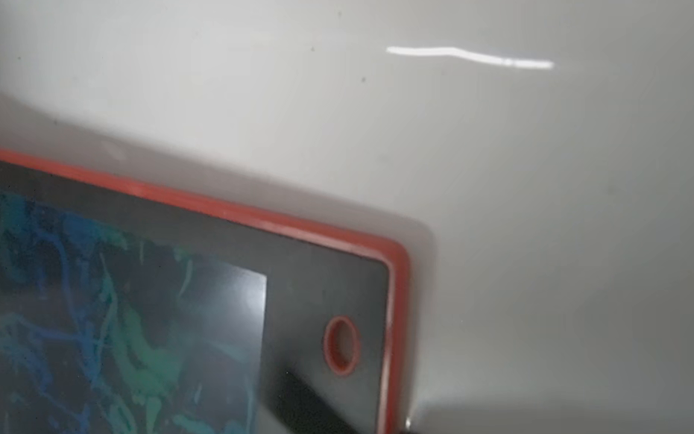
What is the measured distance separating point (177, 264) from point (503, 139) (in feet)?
0.233

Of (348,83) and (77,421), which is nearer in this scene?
(348,83)

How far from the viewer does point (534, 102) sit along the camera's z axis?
0.082 meters

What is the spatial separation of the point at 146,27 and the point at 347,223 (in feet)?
0.192

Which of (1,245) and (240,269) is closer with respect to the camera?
(240,269)

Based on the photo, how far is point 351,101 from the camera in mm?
92

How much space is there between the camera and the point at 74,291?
0.128 m

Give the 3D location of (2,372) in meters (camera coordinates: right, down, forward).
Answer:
(-0.116, 0.050, 0.151)

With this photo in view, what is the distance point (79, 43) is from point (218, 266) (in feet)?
0.206

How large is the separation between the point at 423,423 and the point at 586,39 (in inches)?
2.68

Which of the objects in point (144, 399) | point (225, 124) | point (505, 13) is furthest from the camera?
point (144, 399)

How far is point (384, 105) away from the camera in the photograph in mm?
90

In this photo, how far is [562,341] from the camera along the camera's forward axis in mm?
92

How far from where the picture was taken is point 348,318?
0.330 feet

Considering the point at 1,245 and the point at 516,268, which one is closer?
the point at 516,268

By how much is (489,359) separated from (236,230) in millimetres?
51

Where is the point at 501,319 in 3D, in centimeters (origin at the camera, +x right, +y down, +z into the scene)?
(2.4, 1.6, 9.5)

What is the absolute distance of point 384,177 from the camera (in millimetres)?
94

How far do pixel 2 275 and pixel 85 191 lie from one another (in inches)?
2.15

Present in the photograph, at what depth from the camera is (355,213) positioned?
98 mm

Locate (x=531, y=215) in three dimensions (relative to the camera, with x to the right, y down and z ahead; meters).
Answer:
(0.027, -0.001, 0.088)

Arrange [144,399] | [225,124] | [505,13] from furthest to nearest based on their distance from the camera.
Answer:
[144,399]
[225,124]
[505,13]

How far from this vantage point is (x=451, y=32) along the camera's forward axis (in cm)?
8.2
